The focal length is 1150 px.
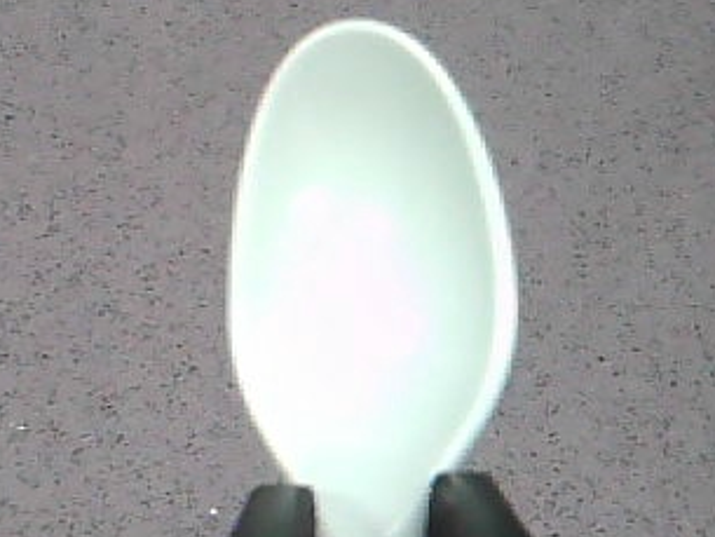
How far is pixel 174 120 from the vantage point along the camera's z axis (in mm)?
525

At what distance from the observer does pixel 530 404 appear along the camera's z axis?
1.506 ft

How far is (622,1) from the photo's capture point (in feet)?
2.12

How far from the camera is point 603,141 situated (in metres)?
0.57

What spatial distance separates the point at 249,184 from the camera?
0.443 ft

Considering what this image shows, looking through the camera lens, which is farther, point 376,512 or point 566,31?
point 566,31

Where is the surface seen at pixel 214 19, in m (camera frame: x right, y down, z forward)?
(-0.071, -0.123, 0.575)

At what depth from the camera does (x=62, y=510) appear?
396mm

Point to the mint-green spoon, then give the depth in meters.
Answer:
(369, 270), 0.127 meters

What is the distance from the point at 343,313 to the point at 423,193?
16 mm

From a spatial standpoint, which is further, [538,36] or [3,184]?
[538,36]

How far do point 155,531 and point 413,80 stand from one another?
30.1cm

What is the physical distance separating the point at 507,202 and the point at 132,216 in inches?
6.65

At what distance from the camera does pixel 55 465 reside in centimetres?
40.6

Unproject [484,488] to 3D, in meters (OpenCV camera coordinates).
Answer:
(0.012, 0.021, 0.112)

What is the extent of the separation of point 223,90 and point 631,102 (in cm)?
20.8

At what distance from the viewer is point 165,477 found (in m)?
0.41

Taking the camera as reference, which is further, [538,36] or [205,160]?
[538,36]
